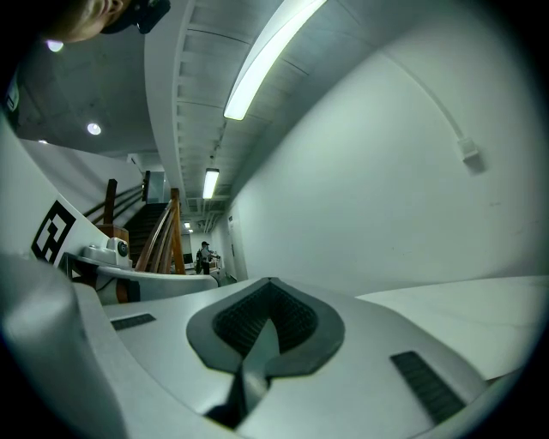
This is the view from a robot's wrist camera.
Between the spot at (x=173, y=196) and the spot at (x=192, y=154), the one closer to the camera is the spot at (x=192, y=154).
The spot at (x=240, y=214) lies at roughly 2.61 meters from the camera.
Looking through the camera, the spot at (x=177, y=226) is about 2.08 meters away.
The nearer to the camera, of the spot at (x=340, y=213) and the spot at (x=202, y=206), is the spot at (x=340, y=213).
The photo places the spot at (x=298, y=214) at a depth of 1.19 meters.
